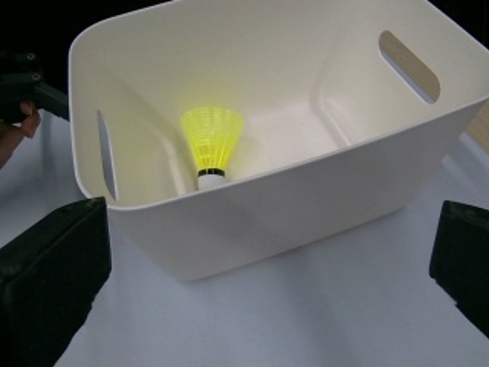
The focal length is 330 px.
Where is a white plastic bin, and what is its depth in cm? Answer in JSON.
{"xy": [356, 80], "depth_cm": 34.2}
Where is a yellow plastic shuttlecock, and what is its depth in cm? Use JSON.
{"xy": [213, 124], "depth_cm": 32.0}
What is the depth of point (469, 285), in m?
0.08
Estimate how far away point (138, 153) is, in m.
0.32
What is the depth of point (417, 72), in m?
0.42
